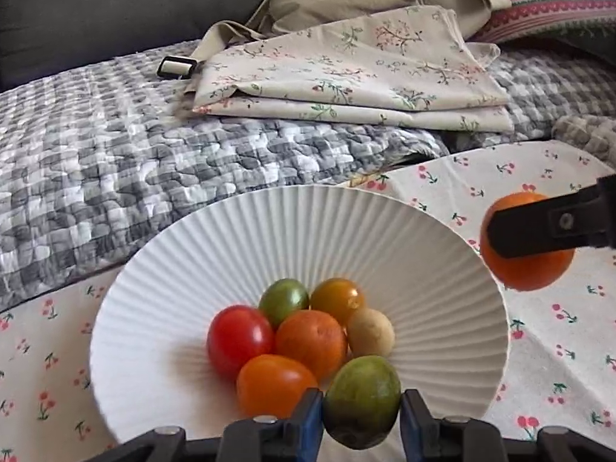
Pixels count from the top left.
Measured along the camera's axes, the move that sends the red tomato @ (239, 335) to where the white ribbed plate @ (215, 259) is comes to 3.1 centimeters to the left, 4.1 centimeters up and 5.6 centimeters forward.
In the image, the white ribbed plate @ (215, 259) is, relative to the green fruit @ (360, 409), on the left.
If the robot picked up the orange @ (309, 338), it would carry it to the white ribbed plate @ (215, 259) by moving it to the left in the frame.
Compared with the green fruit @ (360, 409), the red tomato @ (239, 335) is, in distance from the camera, farther.
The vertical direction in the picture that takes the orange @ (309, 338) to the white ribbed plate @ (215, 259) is up.
